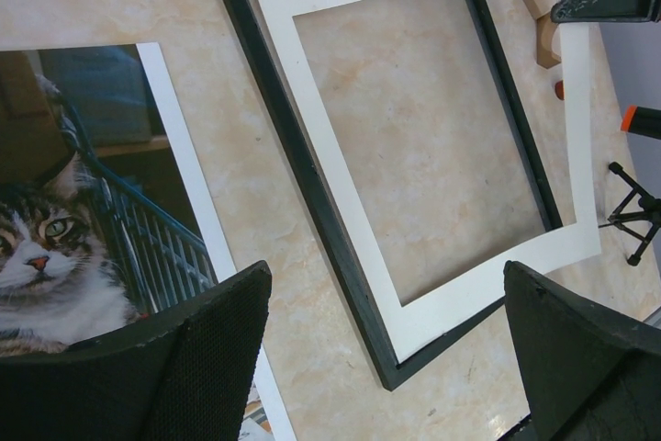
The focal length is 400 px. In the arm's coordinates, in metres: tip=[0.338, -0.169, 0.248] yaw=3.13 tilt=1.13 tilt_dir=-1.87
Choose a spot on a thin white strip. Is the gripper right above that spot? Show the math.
Thin white strip: at (152, 59)
Where the gripper would land: (251, 284)
Gap right in the image ≈ -0.092 m
Gap up in the image ≈ 0.180 m
Image right, in the arm's axes = (cos(yaw), sin(yaw)) = (cos(3.13), sin(3.13)) = (-1.000, 0.012)
Image up, in the arm's axes = (-sin(yaw), cos(yaw)) = (-0.012, -1.000)
Move = gap right × image right + gap up × image up = -0.092 × (-1.000, 0.012) + 0.180 × (-0.012, -1.000) = (0.090, -0.181) m
New position = tip + move = (0.338, -0.169) + (0.090, -0.181) = (0.428, -0.350) m
Distance to move = √(0.090² + (-0.181)²) = 0.202 m
Lined up (within 0.02 m)? 0.202 ≥ 0.02, so no
